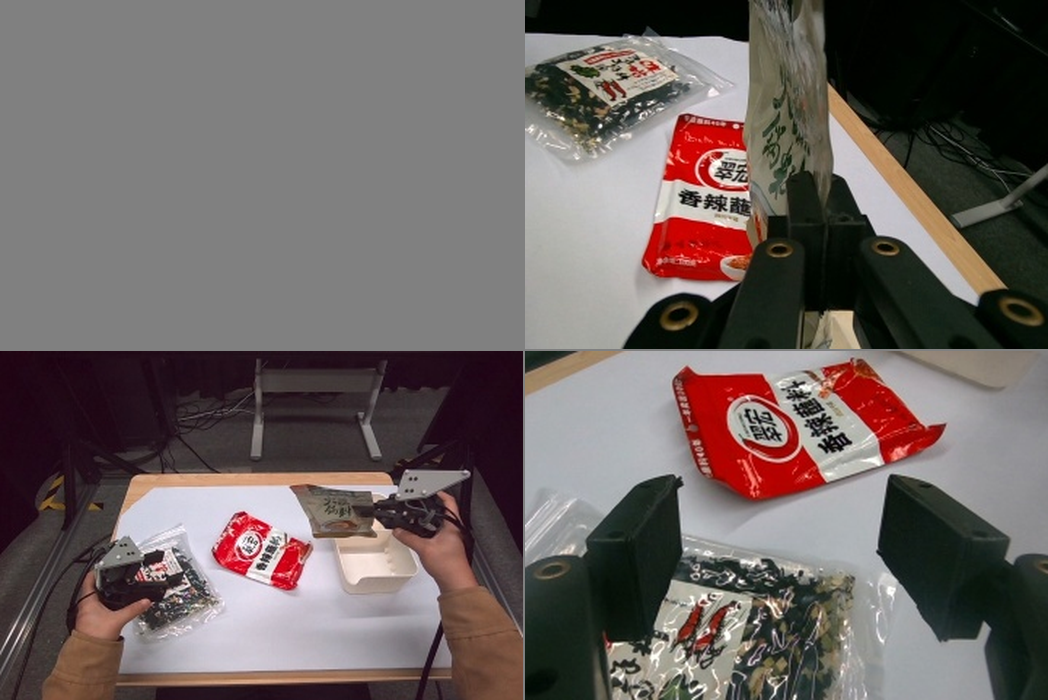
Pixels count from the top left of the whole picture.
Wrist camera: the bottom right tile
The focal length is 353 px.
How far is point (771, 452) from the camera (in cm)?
30.4
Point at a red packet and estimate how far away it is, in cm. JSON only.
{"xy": [797, 423], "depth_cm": 33.0}
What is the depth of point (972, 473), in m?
0.30
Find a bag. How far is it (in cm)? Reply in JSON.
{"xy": [757, 646], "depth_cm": 19.5}
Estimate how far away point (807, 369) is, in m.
0.39
